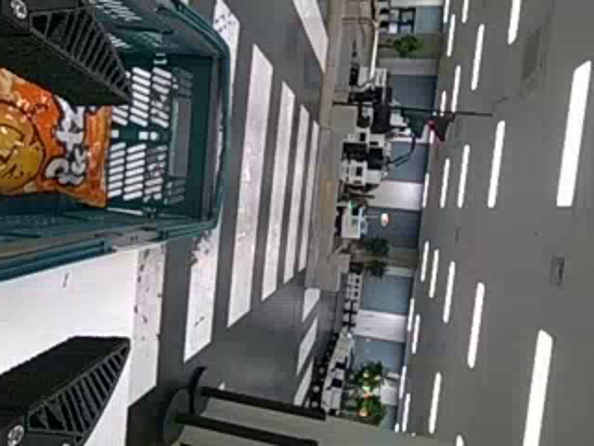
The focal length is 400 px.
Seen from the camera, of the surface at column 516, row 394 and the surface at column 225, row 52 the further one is the surface at column 516, row 394.
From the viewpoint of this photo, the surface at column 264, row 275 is 4.06 meters away.
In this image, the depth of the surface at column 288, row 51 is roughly 4.03 meters.
